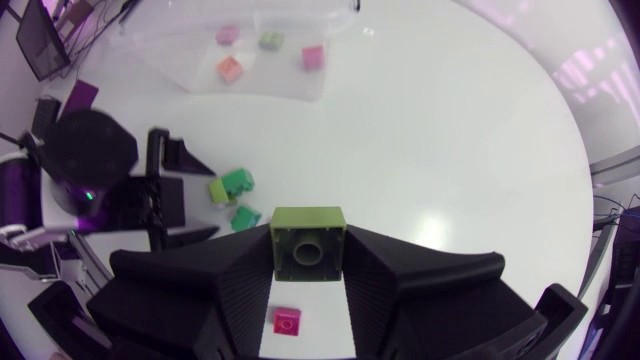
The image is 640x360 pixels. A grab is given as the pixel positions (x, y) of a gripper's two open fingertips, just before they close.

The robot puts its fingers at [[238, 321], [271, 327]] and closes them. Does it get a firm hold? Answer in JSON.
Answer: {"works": false, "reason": "misses"}

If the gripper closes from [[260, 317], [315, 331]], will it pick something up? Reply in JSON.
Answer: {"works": true}

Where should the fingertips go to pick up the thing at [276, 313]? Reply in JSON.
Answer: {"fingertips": [[268, 316], [309, 322]]}

